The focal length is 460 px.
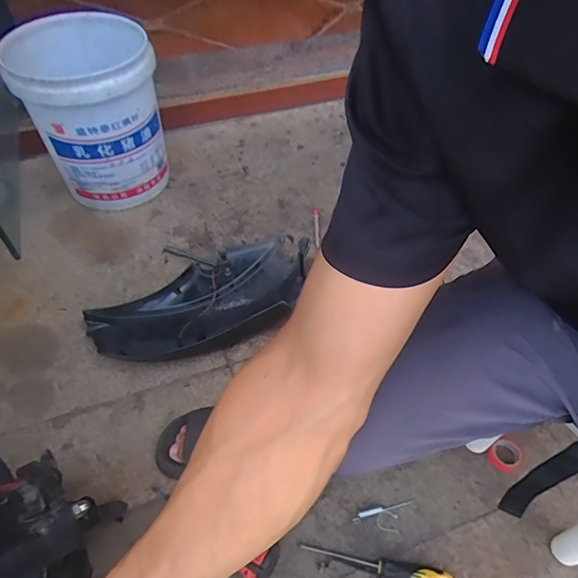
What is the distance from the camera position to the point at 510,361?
393mm

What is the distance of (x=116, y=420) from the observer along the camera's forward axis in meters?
0.792

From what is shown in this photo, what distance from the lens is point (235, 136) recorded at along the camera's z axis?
1.319 m

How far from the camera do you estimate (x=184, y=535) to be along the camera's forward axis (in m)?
0.302

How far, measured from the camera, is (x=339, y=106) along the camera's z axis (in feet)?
4.595

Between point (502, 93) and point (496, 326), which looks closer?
point (502, 93)

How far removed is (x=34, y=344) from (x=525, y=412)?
2.781 feet

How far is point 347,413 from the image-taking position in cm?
28.7

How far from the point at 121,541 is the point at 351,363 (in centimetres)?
59.9

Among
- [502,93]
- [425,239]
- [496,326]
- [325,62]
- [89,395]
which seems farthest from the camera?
[325,62]

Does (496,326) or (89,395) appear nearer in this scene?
(496,326)

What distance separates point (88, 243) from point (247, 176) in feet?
1.399

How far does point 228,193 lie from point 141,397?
569 mm

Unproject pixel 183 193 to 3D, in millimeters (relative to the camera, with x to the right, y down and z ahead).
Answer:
(-261, -237, 1157)

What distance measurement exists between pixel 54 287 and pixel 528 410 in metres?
0.899

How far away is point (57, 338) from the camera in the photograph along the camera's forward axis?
889 millimetres

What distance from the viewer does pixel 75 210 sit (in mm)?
1105

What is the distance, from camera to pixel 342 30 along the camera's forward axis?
1553 mm

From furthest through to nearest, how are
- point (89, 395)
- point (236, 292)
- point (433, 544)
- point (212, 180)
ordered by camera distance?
point (212, 180), point (236, 292), point (89, 395), point (433, 544)

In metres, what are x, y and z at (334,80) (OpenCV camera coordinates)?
(0.139, -0.626, 1.416)

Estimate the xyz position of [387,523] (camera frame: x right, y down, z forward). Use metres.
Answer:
(0.153, 0.366, 0.695)

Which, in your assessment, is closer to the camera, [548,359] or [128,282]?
[548,359]

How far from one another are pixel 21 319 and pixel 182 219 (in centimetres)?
40.2
